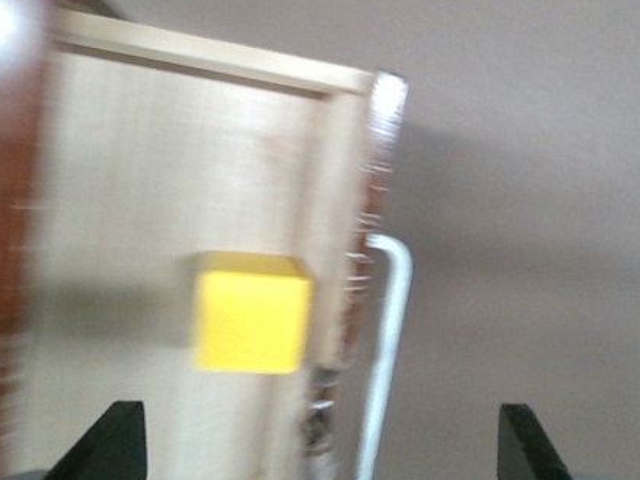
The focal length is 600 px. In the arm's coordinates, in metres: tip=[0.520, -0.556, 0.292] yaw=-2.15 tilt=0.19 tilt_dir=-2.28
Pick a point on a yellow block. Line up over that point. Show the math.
Yellow block: pixel (253, 296)
Spot straight below the gripper: (291, 321)
Error right in the picture ≈ -0.017 m
Error up in the picture ≈ 0.013 m
Picture right, in the arm's axes = (cos(yaw), sin(yaw)) = (cos(-2.15), sin(-2.15)) = (-0.547, -0.837)
Picture up, in the arm's axes = (-sin(yaw), cos(yaw)) = (0.837, -0.547)
Move = error right * picture right + error up * picture up = -0.017 * (-0.547, -0.837) + 0.013 * (0.837, -0.547) = (0.020, 0.007) m
Target = tip + move = (0.520, -0.556) + (0.020, 0.007) = (0.540, -0.549) m
Length of the move = sqrt(0.020^2 + 0.007^2) = 0.021 m
Already lined up (within 0.02 m)? 0.021 >= 0.02, so no
